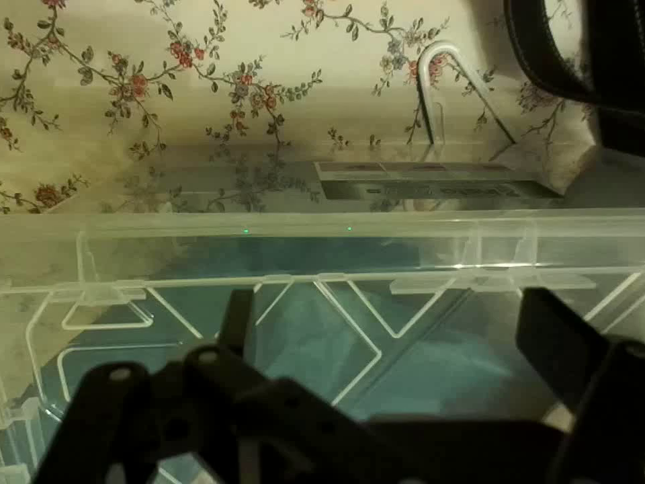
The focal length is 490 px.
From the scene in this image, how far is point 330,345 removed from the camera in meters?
0.254

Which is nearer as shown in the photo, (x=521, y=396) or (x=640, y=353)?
(x=640, y=353)

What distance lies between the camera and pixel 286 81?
448mm

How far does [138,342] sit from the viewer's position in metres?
0.241

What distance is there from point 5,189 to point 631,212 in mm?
505

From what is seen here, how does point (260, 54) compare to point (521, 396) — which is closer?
point (521, 396)

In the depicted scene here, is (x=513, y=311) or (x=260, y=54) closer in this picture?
(x=513, y=311)

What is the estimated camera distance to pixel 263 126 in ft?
1.518

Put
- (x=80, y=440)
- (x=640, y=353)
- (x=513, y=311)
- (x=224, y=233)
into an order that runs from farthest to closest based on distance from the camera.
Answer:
(x=513, y=311) > (x=224, y=233) > (x=640, y=353) > (x=80, y=440)

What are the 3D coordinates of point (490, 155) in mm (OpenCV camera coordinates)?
(169, -87, 509)

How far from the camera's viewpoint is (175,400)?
109mm

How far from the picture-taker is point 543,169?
19.78 inches

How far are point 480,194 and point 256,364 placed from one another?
173 mm

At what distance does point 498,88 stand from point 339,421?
467 millimetres

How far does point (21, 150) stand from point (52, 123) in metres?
0.042

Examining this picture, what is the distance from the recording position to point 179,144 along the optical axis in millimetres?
461

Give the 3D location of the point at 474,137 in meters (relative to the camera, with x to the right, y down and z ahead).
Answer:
(0.151, -0.105, 0.502)

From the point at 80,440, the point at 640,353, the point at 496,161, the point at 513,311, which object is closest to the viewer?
the point at 80,440

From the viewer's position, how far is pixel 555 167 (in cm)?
51.1

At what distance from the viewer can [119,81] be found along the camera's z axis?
0.431m

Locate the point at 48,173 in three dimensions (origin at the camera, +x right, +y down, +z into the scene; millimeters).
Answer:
(-262, -65, 459)

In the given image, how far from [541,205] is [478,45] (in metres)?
0.236

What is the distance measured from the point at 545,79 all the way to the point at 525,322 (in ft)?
1.277
